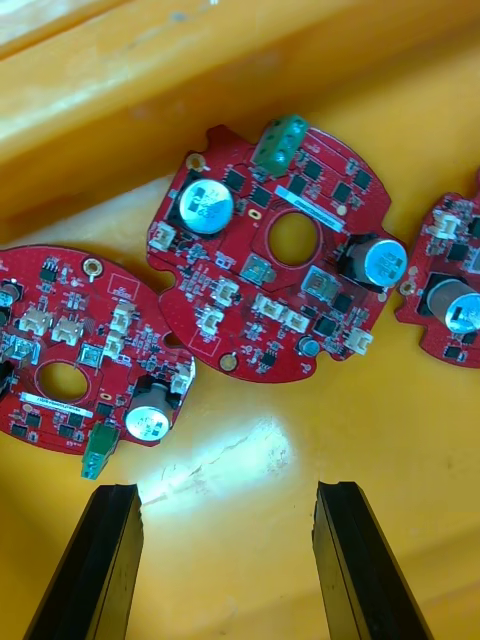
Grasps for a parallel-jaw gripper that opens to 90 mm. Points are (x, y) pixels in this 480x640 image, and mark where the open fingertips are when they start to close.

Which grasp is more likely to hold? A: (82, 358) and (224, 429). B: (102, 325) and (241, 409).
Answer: A

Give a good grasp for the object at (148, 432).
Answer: [[143, 358], [178, 435]]

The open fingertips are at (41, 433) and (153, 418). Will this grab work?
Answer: No

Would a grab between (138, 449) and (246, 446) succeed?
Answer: No

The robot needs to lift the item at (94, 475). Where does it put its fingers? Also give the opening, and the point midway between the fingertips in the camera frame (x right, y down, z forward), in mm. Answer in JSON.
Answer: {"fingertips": [[58, 443], [143, 446]], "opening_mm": 34, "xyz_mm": [-53, 55, 159]}

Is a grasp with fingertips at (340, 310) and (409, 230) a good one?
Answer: Yes

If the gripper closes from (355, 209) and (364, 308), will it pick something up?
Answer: Yes

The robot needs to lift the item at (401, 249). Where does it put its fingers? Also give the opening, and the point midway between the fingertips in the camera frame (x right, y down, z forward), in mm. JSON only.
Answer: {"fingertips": [[356, 312], [377, 203]], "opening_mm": 40, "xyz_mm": [49, -19, 142]}

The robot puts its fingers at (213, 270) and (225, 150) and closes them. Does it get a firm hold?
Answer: No

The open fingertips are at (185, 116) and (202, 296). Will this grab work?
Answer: No

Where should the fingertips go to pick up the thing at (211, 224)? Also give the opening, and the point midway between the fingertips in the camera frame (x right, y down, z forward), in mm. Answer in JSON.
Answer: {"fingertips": [[149, 231], [258, 193]], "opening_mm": 38, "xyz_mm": [-9, -32, 129]}

